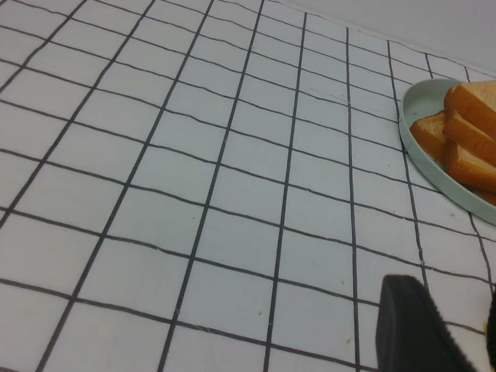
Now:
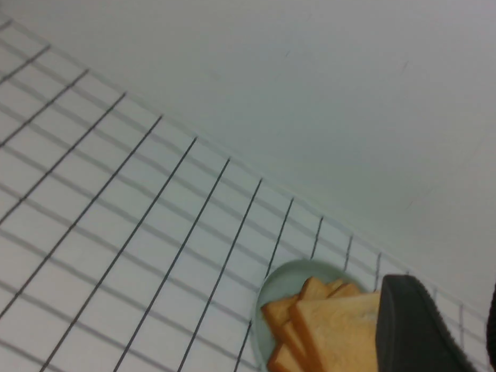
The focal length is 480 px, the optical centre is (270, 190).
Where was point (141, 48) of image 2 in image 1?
out of view
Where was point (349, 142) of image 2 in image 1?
out of view
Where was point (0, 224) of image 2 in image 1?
[99, 94]
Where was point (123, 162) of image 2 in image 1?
[199, 33]
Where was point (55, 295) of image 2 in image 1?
[186, 145]
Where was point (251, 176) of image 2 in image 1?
[333, 31]
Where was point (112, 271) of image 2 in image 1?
[235, 121]
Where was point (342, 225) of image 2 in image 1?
[449, 60]
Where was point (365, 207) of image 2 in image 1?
[470, 26]
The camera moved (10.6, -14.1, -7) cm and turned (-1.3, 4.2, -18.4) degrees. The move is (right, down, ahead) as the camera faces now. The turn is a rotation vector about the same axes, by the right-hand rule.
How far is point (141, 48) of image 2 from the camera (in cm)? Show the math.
Same point in image 1: out of view, so can't triangulate
Depth: about 53.6 cm
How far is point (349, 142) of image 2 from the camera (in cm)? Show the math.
Same point in image 1: out of view, so can't triangulate
Depth: about 55.1 cm
